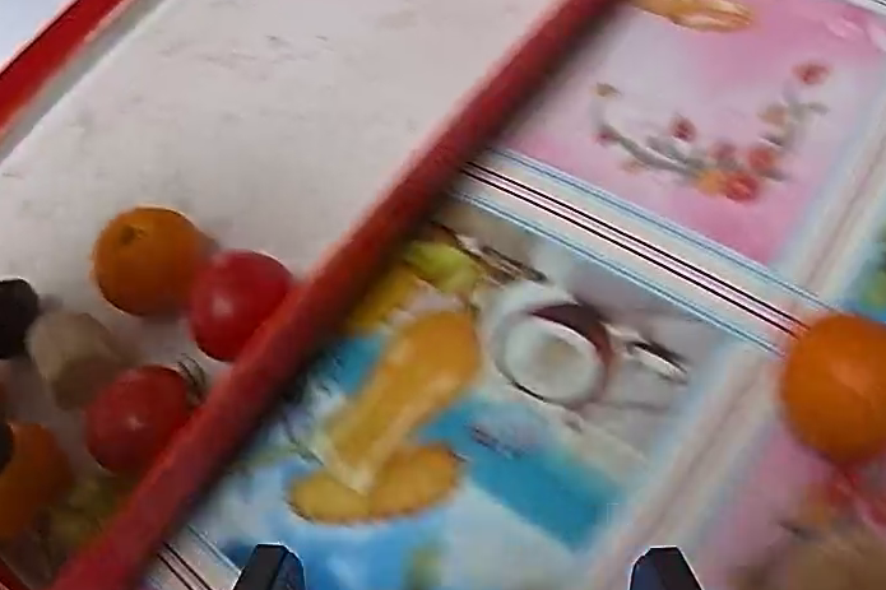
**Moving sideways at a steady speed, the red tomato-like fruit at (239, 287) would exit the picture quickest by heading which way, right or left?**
Left

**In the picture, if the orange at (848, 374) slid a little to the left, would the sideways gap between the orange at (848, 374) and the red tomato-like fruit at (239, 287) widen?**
No

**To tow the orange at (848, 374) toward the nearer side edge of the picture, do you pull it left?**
No

